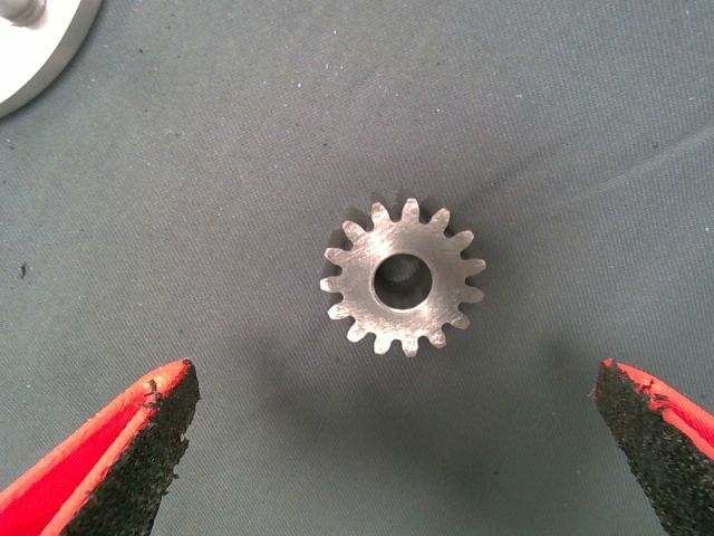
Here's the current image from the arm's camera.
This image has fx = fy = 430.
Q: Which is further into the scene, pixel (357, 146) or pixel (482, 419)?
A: pixel (482, 419)
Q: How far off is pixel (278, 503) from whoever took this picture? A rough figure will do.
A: 15cm
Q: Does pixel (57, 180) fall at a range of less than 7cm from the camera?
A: no
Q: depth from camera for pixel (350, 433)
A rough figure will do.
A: 14cm
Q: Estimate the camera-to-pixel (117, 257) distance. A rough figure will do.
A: 13cm
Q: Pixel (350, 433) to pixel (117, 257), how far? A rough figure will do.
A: 9cm
